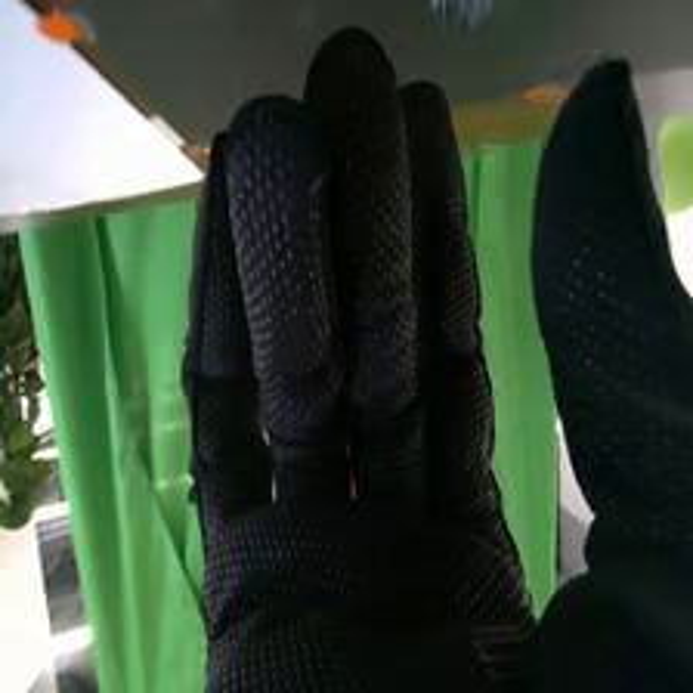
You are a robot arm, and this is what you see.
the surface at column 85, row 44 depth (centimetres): 14.5
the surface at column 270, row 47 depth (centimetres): 16.8
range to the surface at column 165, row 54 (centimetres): 15.9
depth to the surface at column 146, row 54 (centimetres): 15.7
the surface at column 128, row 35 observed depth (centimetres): 14.5
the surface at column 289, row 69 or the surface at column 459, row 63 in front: surface at column 289, row 69
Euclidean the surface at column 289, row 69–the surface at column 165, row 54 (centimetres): 5.9
